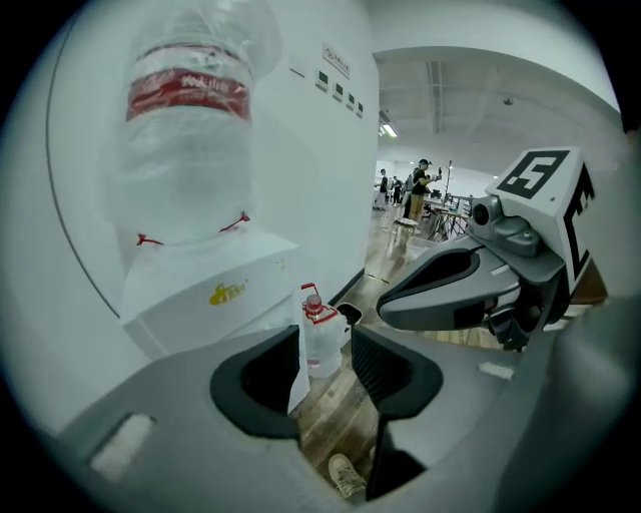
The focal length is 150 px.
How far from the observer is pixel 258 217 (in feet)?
1.592

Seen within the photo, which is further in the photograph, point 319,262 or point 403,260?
point 403,260

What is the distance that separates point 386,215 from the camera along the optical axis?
406.7 cm

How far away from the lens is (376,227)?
3481 mm

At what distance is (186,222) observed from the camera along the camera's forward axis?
0.178m

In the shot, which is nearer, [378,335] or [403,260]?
[378,335]

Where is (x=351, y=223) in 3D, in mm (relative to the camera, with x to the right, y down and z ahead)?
(208, -220, 1074)

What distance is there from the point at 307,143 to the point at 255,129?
0.243 meters

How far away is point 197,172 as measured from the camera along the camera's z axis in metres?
0.147

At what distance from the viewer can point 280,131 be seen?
1.427ft

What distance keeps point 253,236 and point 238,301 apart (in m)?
0.137

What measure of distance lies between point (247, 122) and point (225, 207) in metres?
0.146

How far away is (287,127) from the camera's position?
449 millimetres

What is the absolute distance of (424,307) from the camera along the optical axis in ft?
0.285

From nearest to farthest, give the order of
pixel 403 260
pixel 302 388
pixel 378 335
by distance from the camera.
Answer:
pixel 378 335 → pixel 302 388 → pixel 403 260

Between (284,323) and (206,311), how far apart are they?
225 millimetres

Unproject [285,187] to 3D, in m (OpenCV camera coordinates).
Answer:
(-0.138, -0.252, 0.538)
